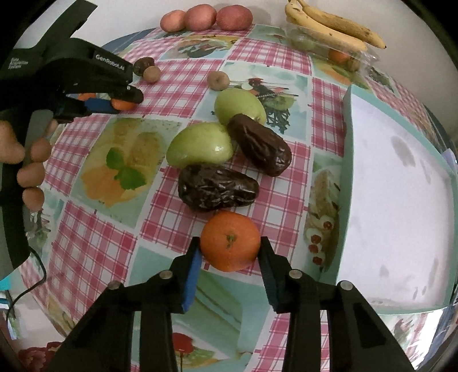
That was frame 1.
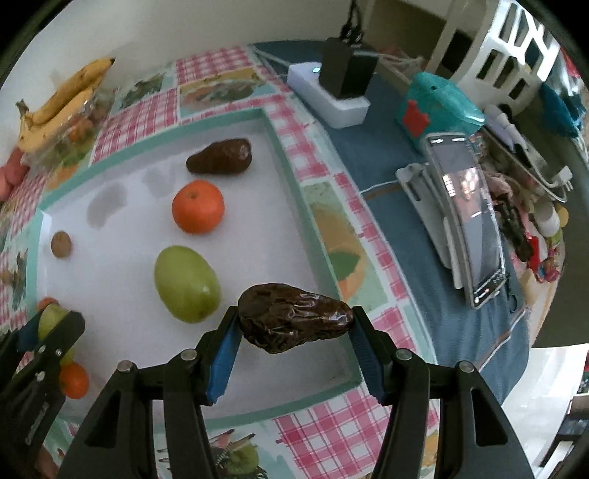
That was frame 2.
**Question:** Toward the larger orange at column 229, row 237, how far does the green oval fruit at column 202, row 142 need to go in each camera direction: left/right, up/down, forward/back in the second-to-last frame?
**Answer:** Right: 1.8 centimeters, down: 6.1 centimeters, back: 1.7 centimeters

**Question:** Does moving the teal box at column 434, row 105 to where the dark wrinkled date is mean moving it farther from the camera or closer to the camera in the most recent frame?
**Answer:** Closer

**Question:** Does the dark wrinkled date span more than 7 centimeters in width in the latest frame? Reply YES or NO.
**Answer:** NO

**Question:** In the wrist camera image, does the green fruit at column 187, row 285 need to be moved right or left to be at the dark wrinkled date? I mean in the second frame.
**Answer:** Right

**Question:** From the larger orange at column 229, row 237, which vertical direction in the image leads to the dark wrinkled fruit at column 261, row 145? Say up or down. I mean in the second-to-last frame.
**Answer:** Up

